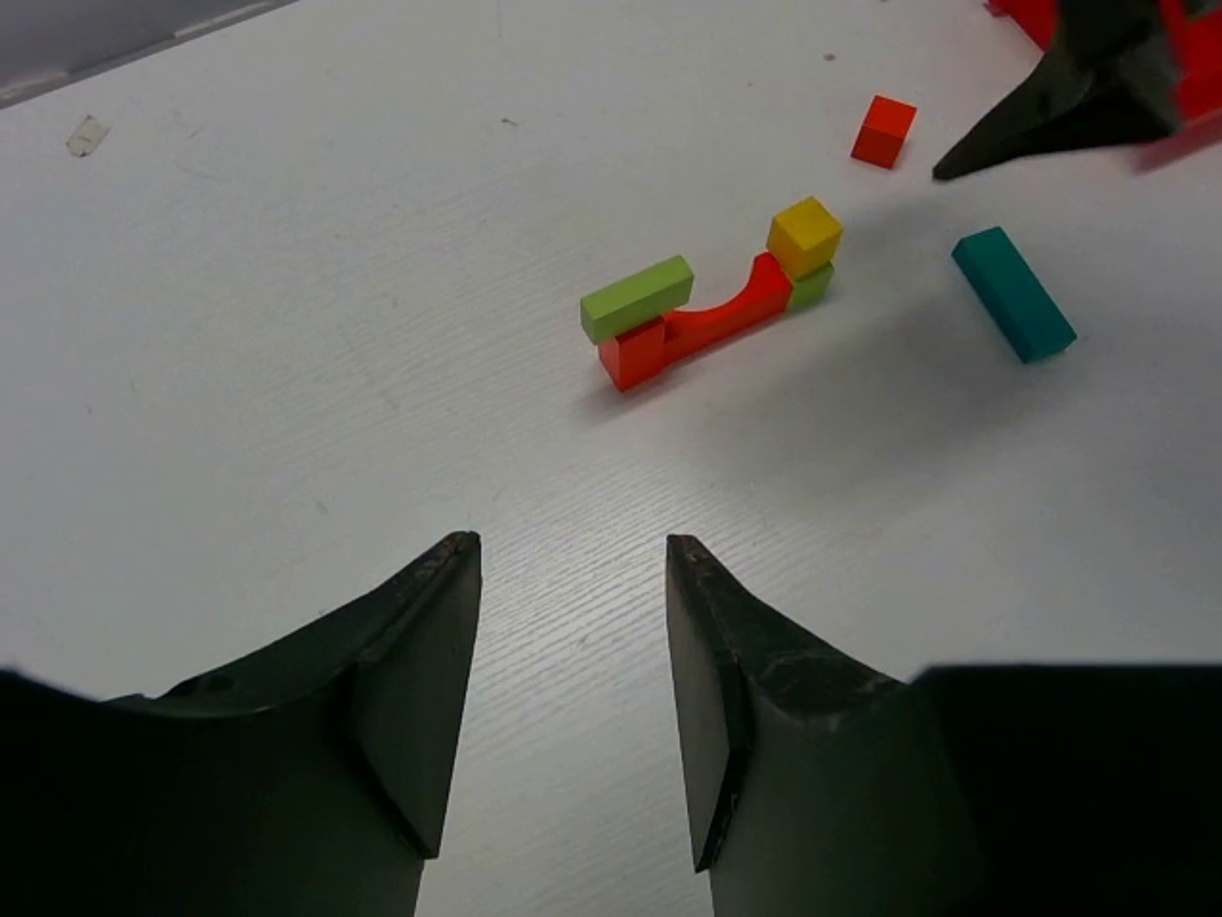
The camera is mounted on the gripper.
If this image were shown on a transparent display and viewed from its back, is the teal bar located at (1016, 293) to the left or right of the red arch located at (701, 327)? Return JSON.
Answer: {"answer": "left"}
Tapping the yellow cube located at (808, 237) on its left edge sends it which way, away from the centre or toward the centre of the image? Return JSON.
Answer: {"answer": "away from the centre"}
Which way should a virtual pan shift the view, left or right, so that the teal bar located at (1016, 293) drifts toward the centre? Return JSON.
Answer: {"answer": "right"}
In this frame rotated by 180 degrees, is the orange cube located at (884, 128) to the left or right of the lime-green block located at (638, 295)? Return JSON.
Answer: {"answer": "left"}
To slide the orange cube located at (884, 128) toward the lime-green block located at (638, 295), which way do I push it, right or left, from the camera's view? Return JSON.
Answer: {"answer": "left"}
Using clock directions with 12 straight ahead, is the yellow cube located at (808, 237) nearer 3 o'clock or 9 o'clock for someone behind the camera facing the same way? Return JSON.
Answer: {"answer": "3 o'clock"}
